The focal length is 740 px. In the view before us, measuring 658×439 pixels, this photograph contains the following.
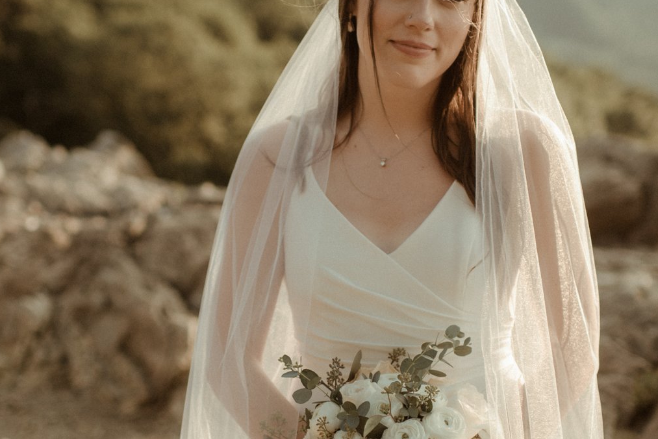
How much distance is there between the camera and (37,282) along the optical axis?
678 cm

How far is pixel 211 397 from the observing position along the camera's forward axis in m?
2.46

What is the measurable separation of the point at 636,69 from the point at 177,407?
2183 inches

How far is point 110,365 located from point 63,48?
1687 centimetres

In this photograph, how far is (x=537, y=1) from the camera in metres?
61.9

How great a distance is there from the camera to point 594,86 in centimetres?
3027

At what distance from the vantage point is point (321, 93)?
273cm

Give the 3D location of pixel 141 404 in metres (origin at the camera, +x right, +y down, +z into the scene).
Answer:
(-1.52, 1.52, 6.08)

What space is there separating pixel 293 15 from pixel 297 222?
2676cm

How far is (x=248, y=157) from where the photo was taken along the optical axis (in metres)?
2.55

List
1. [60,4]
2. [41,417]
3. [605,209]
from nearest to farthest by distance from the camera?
[41,417], [605,209], [60,4]

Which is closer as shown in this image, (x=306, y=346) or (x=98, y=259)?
(x=306, y=346)

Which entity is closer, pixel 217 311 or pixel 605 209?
pixel 217 311

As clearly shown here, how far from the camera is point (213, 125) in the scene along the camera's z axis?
19.4 meters

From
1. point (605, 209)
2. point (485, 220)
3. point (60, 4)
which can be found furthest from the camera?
point (60, 4)

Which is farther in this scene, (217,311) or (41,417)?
(41,417)

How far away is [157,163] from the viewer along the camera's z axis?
64.5 feet

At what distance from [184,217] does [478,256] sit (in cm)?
489

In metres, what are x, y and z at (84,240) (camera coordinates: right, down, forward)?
(-2.20, 0.20, 6.86)

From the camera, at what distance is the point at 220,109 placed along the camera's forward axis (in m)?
19.9

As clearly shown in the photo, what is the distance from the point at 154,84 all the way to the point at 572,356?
1847 cm

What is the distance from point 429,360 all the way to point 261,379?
0.72 m

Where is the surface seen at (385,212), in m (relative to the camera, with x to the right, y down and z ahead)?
(0.18, -0.02, 2.38)
